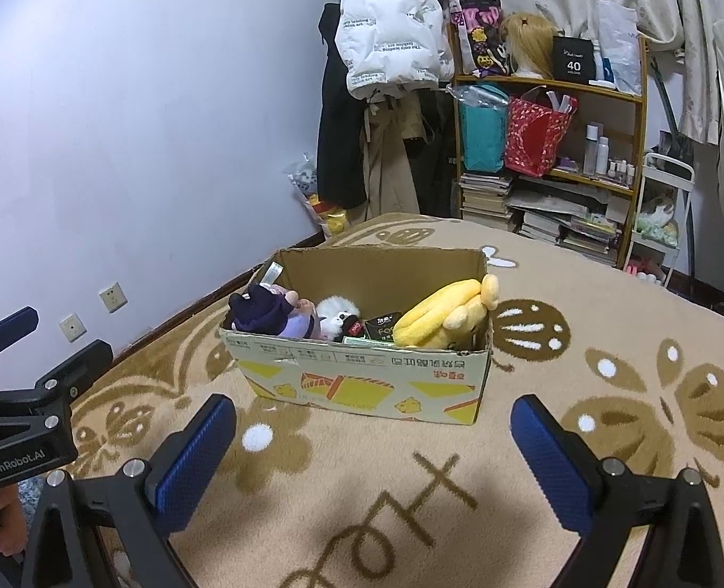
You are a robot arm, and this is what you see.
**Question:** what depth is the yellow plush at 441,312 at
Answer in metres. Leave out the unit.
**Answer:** 0.24

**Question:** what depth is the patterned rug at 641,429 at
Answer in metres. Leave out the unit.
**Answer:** 0.23

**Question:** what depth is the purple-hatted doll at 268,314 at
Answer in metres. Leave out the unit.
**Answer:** 0.27

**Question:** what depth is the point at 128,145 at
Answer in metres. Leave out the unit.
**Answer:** 0.82

